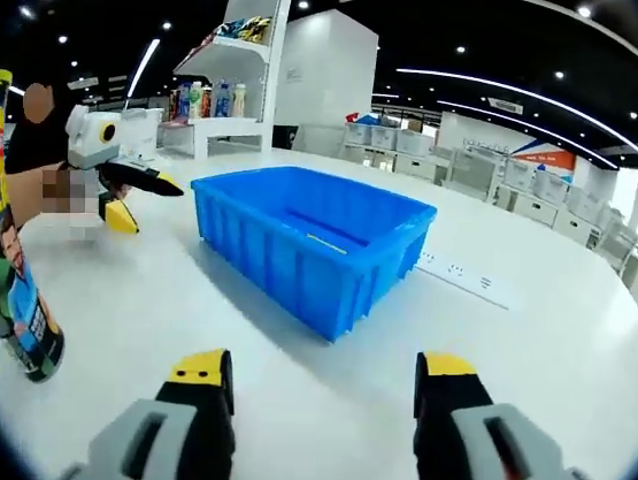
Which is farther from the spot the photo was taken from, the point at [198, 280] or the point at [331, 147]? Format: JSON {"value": "point at [331, 147]"}
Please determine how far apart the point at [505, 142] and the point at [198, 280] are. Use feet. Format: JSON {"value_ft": 26.5}
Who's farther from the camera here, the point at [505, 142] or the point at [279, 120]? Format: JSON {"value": "point at [505, 142]"}
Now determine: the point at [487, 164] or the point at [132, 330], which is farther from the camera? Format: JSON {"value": "point at [487, 164]"}
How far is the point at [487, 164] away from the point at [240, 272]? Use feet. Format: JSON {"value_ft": 6.7}
